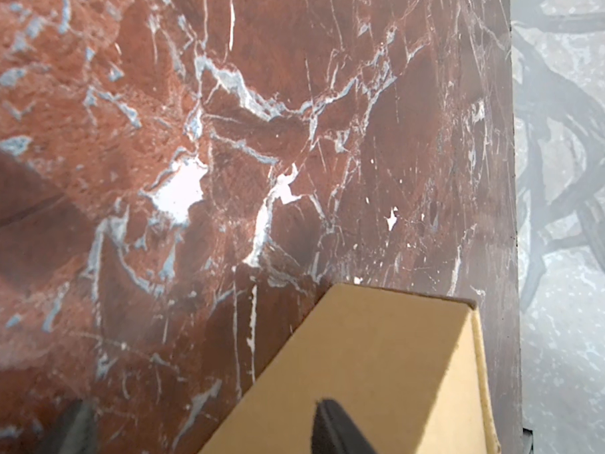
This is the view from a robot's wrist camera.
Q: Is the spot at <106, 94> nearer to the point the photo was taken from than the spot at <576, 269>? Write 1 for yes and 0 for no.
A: 1
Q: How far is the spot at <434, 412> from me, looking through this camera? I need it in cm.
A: I'd estimate 13.9cm.
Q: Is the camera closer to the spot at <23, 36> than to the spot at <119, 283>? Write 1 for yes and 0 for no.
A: 1
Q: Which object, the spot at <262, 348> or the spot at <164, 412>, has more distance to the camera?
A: The spot at <262, 348> is farther.
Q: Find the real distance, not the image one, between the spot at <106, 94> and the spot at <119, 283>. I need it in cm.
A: Just about 4.2cm.
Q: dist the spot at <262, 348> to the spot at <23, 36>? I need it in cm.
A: Somewhere around 11.3cm.
